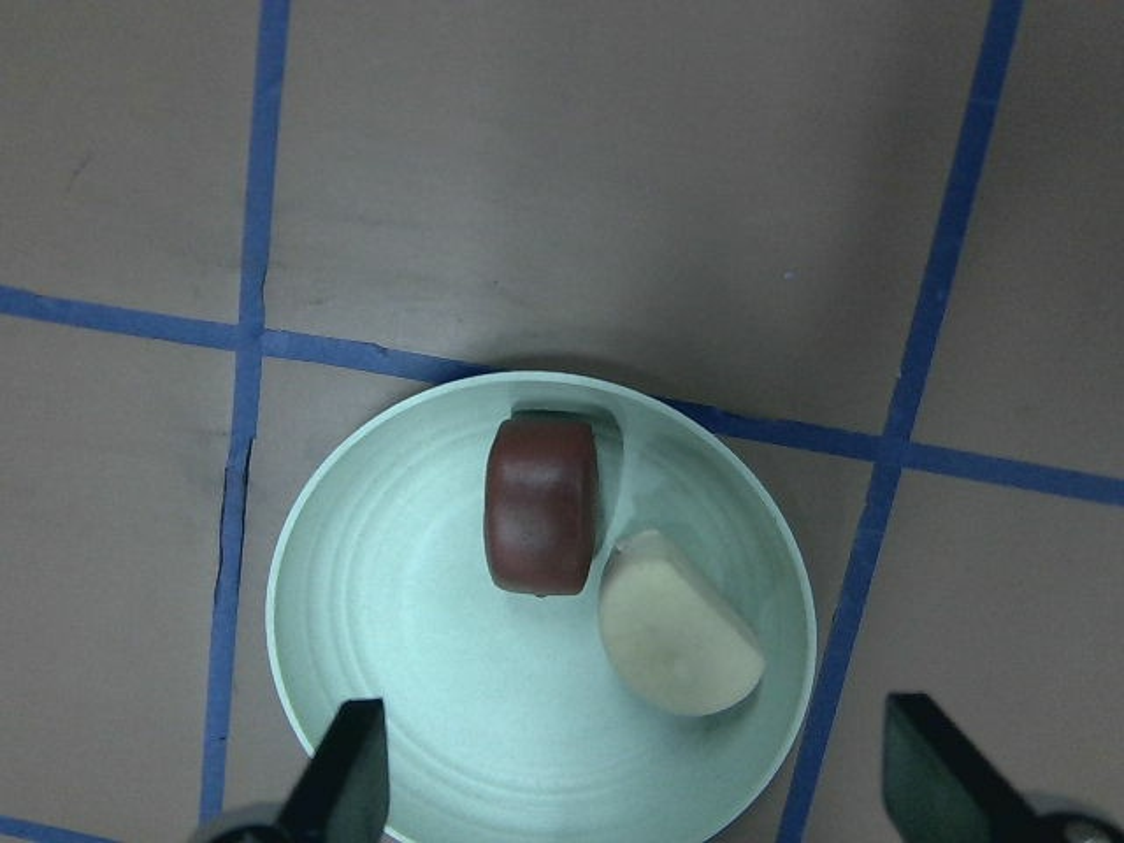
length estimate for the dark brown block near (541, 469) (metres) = 0.06
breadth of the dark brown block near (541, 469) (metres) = 0.04
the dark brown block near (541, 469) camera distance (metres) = 0.27
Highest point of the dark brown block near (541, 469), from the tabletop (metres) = 0.04
